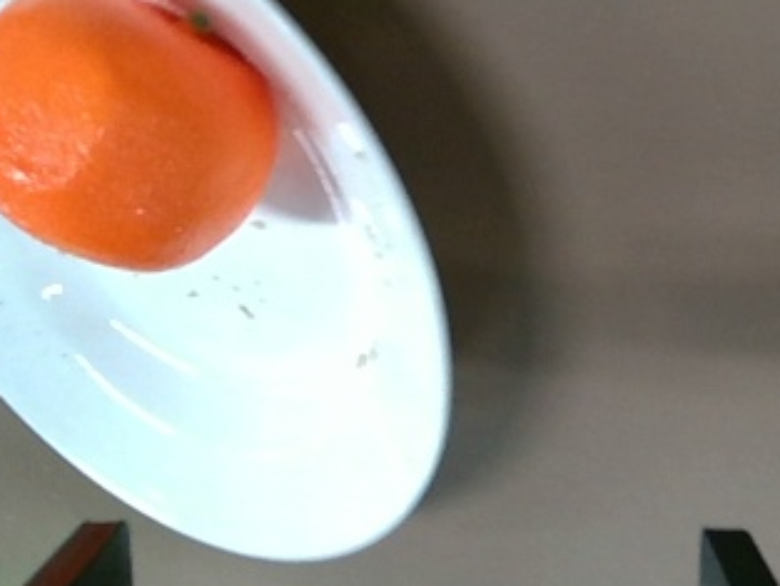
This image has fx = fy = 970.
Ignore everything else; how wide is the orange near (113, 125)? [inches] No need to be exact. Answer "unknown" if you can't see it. 3 inches
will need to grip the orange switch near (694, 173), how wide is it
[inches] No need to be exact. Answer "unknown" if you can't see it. unknown
